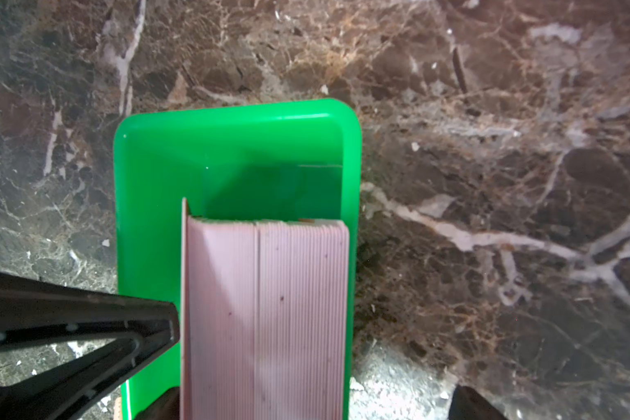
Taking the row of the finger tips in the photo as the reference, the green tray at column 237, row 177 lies above it.
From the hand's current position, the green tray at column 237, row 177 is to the left.
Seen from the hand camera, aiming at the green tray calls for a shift up.
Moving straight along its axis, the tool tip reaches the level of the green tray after 7.1 cm.
